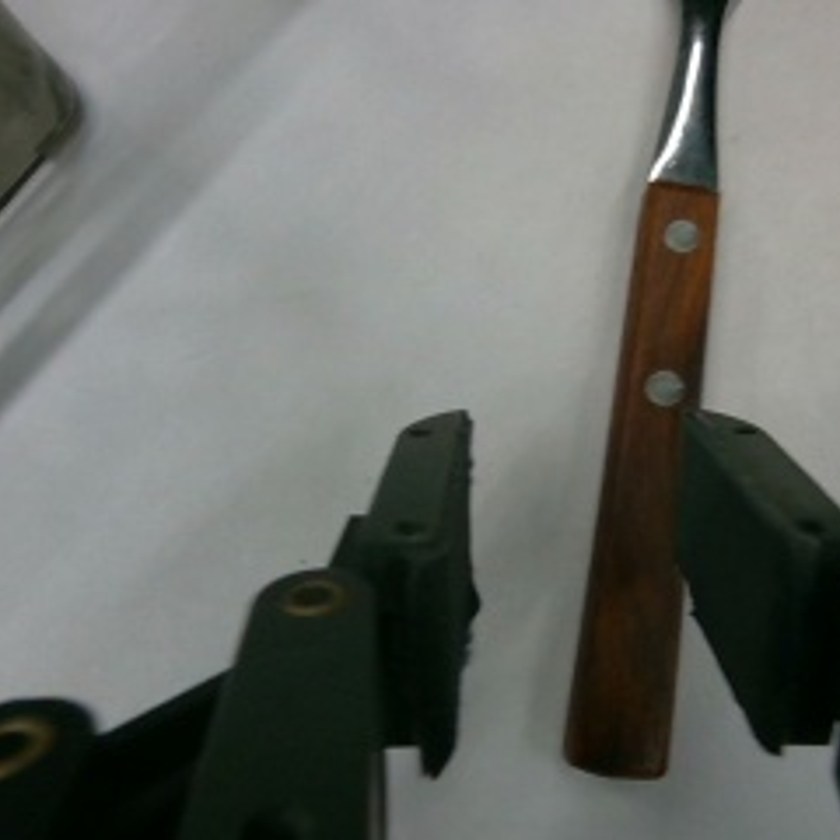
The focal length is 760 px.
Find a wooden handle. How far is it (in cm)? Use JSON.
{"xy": [621, 715], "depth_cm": 12.0}
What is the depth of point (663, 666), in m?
0.12
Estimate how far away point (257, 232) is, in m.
0.14
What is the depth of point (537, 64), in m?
0.14
